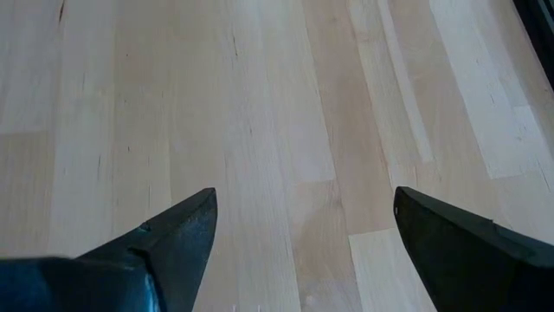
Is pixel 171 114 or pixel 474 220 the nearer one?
pixel 474 220

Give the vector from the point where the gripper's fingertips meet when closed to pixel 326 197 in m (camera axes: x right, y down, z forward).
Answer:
(0.032, 0.016, 0.127)

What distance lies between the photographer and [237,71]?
0.266 meters

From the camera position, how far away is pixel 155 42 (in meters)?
0.270

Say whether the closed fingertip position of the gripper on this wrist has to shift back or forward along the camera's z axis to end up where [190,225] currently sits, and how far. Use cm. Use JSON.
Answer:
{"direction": "back", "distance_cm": 2.9}

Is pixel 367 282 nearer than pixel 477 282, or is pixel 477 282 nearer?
pixel 477 282

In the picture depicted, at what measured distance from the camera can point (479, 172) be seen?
25.1 centimetres

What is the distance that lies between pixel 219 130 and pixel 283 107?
62 mm

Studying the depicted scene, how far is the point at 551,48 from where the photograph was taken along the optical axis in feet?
0.935

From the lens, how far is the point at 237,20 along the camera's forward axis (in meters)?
0.283

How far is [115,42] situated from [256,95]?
0.147m

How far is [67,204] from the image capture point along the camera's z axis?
22.1cm

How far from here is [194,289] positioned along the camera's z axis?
3.40 inches

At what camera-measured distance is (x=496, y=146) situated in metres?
0.260

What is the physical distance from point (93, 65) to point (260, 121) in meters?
0.165

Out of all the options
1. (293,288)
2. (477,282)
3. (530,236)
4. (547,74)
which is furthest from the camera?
(547,74)

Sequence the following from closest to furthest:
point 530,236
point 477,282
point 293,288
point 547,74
point 477,282 → point 293,288 → point 530,236 → point 547,74

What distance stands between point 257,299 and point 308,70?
20.5 cm

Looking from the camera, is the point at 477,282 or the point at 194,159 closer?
the point at 477,282

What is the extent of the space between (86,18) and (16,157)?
146 millimetres

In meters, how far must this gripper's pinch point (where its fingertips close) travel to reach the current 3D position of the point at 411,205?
0.038

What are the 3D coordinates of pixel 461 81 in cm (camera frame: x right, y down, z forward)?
(18.6, -7.5, 27.8)

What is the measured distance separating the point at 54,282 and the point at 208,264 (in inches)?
7.49

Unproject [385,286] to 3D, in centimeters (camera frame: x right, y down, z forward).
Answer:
(8.6, 10.2, 21.9)

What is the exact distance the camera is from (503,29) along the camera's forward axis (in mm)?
301

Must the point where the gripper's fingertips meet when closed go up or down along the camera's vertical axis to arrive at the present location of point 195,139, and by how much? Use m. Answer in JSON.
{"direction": "up", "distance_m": 0.033}

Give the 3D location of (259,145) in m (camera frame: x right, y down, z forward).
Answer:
(-0.015, -0.010, 0.246)
